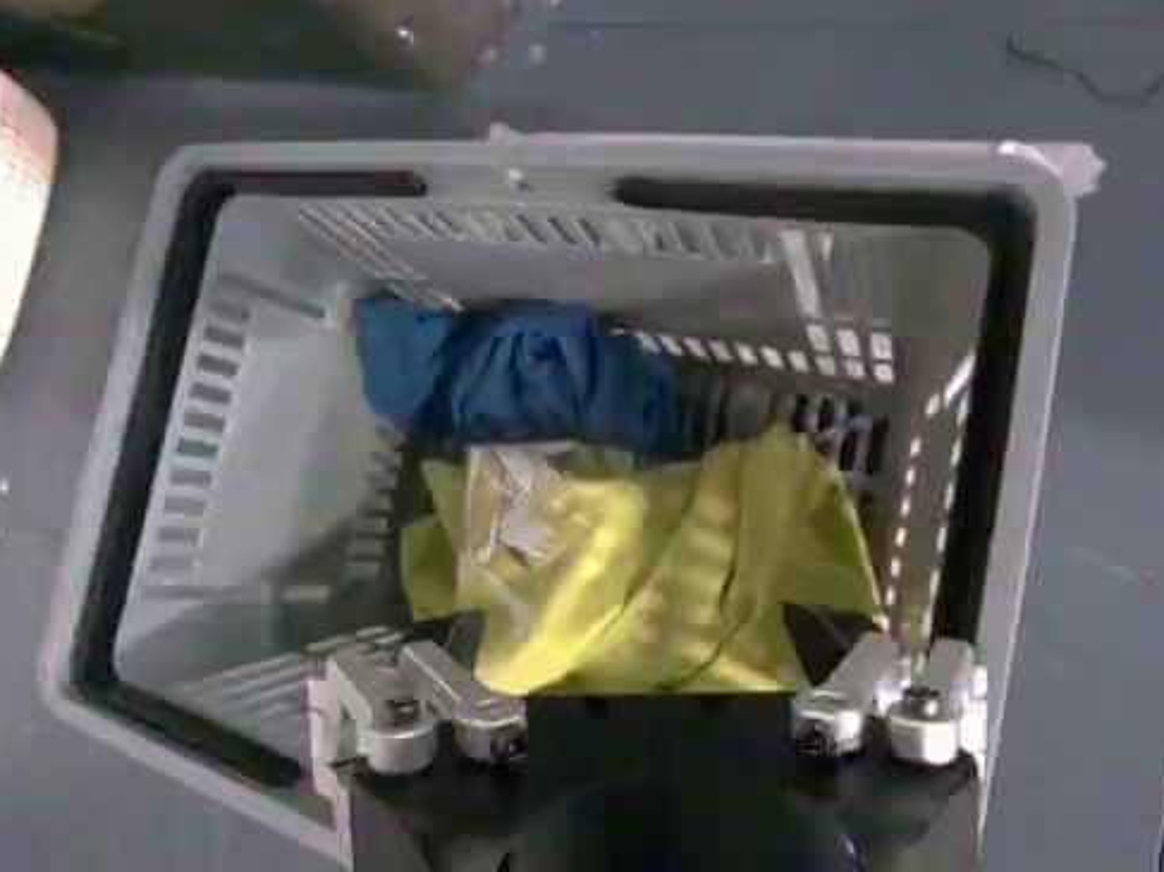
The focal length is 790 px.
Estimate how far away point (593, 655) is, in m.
0.437
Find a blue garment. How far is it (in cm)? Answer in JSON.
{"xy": [519, 376], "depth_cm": 47.4}
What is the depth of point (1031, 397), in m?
0.269
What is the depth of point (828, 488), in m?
0.433
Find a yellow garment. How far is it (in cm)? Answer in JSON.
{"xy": [653, 567], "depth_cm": 44.4}
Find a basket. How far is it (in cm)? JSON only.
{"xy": [560, 168], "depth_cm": 32.6}
